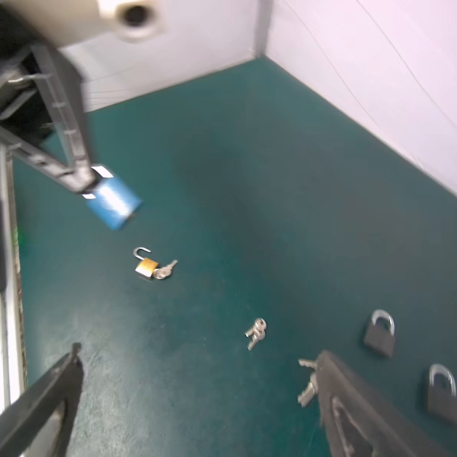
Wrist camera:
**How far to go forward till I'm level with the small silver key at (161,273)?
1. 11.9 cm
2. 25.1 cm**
2

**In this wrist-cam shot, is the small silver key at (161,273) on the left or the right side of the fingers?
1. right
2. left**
2

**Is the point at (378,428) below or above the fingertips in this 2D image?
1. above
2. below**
2

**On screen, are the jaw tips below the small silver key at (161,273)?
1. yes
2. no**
1

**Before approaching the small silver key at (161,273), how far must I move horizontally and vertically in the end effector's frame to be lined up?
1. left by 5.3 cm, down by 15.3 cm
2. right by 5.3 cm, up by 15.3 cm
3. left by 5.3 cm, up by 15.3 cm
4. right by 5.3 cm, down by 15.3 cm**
1

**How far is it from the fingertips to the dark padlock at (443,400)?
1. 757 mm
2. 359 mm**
2

